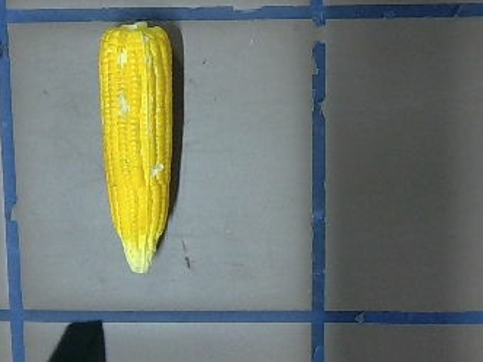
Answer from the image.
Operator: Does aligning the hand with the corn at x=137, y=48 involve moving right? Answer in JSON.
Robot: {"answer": false}
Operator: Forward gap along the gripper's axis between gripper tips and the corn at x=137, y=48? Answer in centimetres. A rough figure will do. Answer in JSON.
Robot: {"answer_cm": 31}
